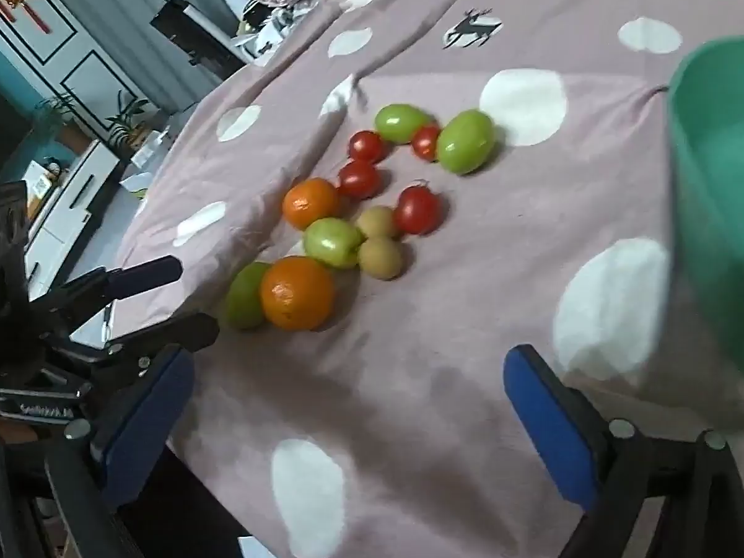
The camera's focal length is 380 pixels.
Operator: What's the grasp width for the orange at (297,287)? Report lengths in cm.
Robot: Around 4.6 centimeters.
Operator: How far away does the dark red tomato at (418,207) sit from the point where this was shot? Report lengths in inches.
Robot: Around 9.1 inches.
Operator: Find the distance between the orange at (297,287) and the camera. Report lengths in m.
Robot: Around 0.219 meters.
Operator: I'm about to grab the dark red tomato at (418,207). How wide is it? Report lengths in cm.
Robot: Around 2.9 centimeters.
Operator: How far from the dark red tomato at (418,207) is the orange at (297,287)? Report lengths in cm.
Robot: Around 8.8 centimeters.
